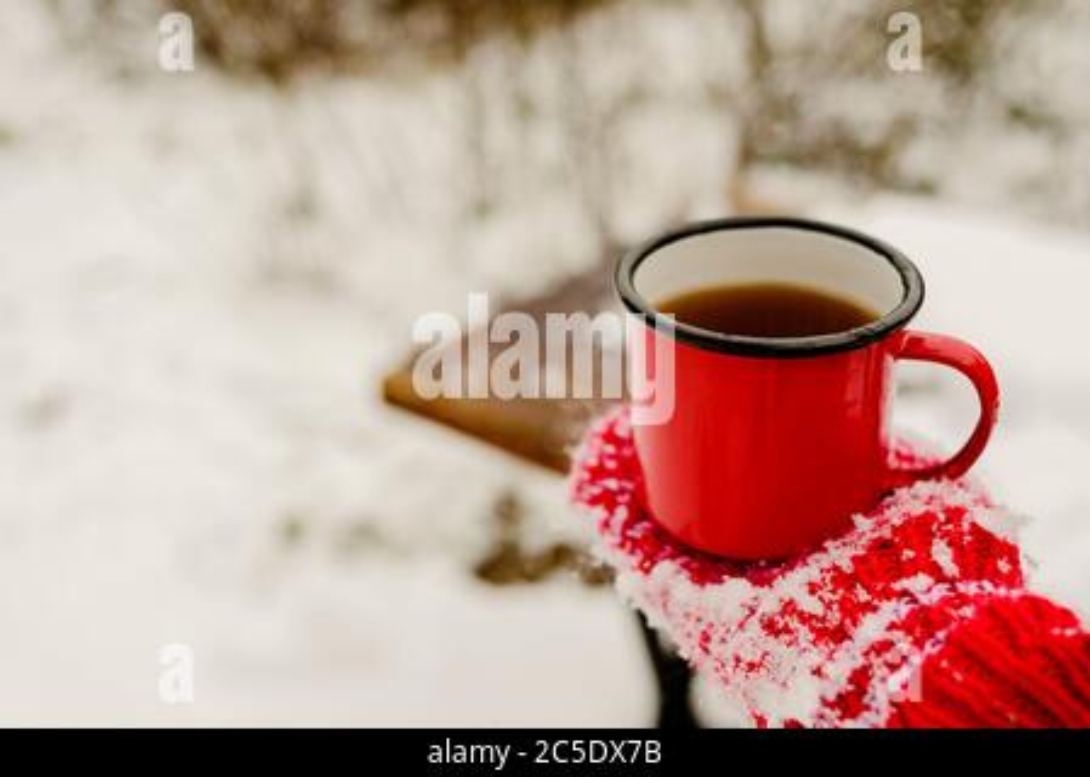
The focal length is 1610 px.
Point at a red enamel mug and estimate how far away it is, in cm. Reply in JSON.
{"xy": [778, 394], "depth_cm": 42.8}
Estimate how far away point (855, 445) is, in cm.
44.4
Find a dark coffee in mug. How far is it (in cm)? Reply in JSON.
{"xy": [768, 312], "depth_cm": 47.1}
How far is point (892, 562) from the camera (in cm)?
45.2
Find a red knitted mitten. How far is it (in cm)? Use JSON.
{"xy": [812, 600], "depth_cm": 45.3}
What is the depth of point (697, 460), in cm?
45.1
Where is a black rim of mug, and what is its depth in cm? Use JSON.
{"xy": [773, 343], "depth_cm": 41.9}
